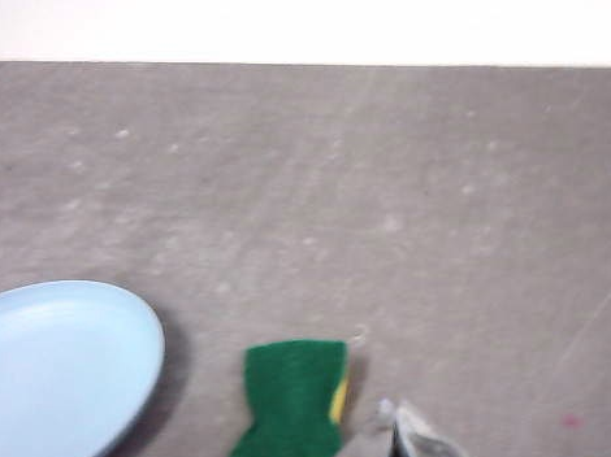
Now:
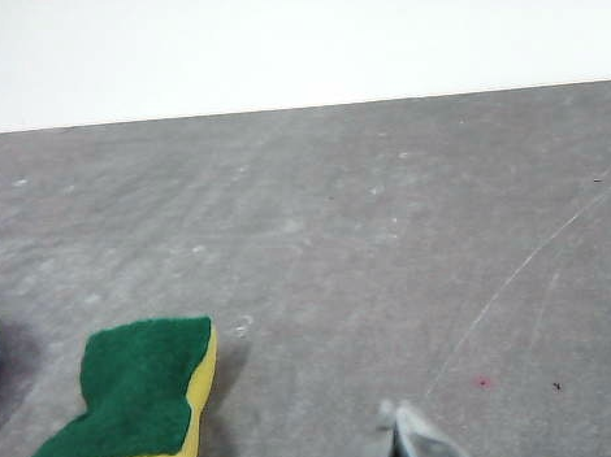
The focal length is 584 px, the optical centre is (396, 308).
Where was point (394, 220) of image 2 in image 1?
[487, 228]
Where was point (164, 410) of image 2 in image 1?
[323, 433]
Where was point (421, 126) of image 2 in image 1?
[508, 108]
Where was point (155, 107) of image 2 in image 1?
[240, 50]
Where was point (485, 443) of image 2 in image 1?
out of view
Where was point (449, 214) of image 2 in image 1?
[538, 229]
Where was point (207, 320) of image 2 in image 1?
[341, 344]
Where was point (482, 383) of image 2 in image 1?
[571, 423]
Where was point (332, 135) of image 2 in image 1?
[419, 109]
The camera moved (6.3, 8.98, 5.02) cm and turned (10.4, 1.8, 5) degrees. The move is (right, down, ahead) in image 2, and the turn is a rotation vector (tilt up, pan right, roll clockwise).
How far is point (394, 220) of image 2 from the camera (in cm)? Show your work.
In image 1: (487, 228)
Lens distortion: small
Corrected for the turn = (487, 228) rotated by (-10.4, -1.8, -5) degrees = (465, 328)
Shift in y = 328 − 220 = 108 px
Pixels from centre = 328 − 308 = 20 px
Depth = (focal length × move down − pixels from centre × move ahead) ÷ shift = (584 × 8.98 − 20 × 5.02) ÷ 108 = (5244.32 − 100.4) ÷ 108 = 5143.92 ÷ 108 = 47.6 cm
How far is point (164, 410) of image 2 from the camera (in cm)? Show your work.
In image 1: (323, 433)
Lens distortion: small
Corrected for the turn = (323, 433) rotated by (-10.4, -1.8, -5) degrees = (316, 558)
Shift in x = 316 − 164 = 152 px
Pixels from centre = 316 − 396 = -80 px
Depth = (focal length × move right − pixels from centre × move ahead) ÷ shift = (584 × 6.3 − (-80) × 5.02) ÷ 152 = (3679.2 − (-401.6)) ÷ 152 = 4080.8 ÷ 152 = 26.8 cm
